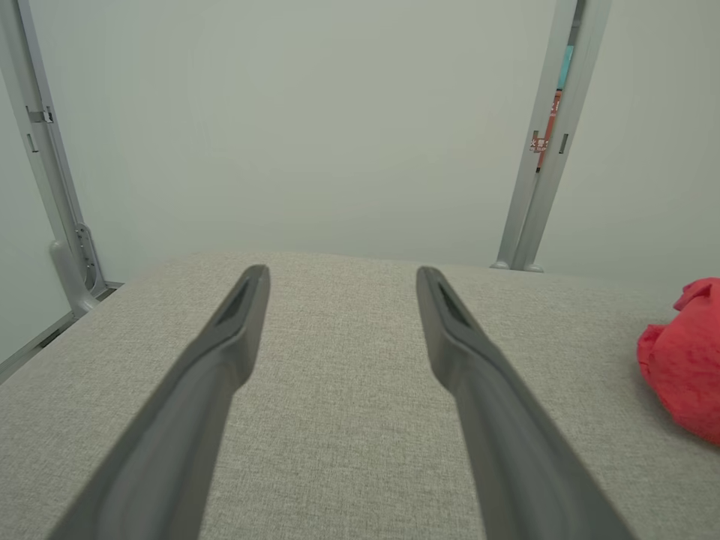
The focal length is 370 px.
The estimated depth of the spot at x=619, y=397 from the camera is 0.285 meters.
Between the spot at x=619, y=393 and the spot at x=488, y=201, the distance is 0.503 meters.
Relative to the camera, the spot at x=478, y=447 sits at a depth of 0.072 meters.
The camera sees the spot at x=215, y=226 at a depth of 0.805 meters.
